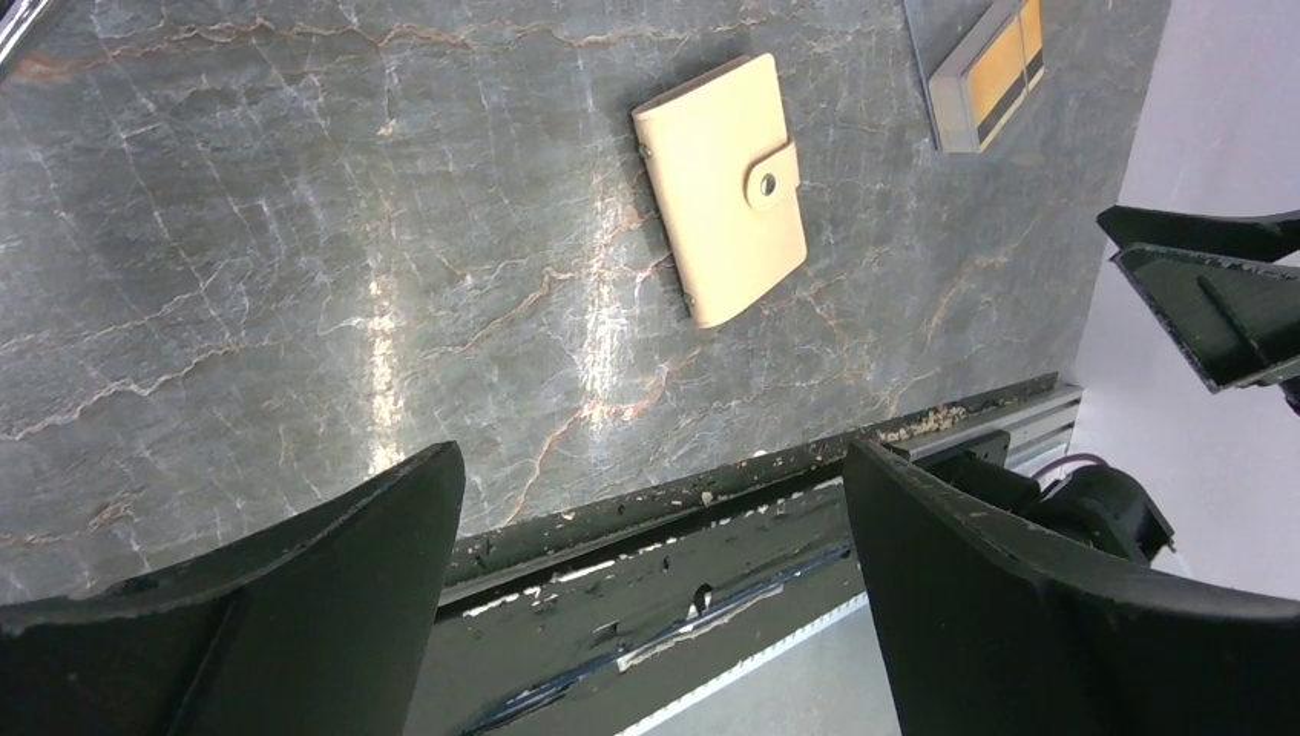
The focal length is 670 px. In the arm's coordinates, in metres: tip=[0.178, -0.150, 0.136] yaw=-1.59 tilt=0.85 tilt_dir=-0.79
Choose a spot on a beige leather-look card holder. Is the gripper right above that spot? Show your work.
Beige leather-look card holder: at (719, 157)
Going straight down, the gripper lands at: (431, 335)
Gap right in the picture ≈ 0.126 m
Gap up in the picture ≈ 0.063 m
Picture right, in the arm's axes = (cos(yaw), sin(yaw)) = (cos(-1.59), sin(-1.59)) = (-0.019, -1.000)
Picture up, in the arm's axes = (-sin(yaw), cos(yaw)) = (1.000, -0.019)
Move = gap right · picture right + gap up · picture up = 0.126 · (-0.019, -1.000) + 0.063 · (1.000, -0.019) = (0.061, -0.127) m
Goal = tip + move = (0.178, -0.150) + (0.061, -0.127) = (0.239, -0.277) m
Distance to move = √(0.061² + (-0.127)²) = 0.141 m
Lined up (within 0.02 m)? 0.141 ≥ 0.02, so no
